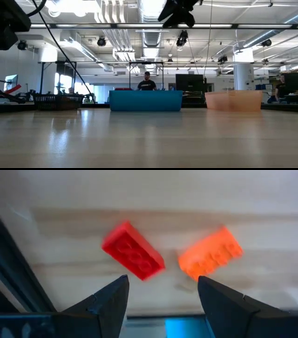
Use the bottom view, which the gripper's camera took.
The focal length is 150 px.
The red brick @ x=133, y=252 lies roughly 50 millimetres from the fingertips.
